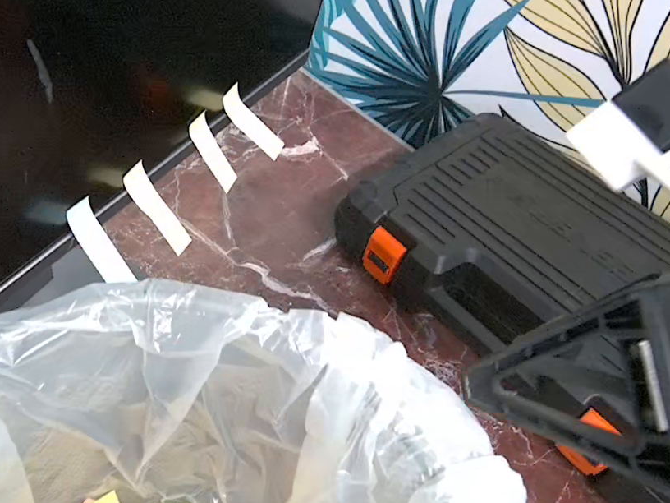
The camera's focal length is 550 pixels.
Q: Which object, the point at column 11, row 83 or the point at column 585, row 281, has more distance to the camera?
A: the point at column 585, row 281
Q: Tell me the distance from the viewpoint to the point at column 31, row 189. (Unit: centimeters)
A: 28.5 cm
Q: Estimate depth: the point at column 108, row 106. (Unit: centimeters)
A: 30.9 cm
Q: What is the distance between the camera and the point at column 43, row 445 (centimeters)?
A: 24.6 cm
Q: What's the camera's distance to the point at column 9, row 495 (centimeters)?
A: 23.9 cm
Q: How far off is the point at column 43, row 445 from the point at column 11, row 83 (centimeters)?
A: 16.5 cm
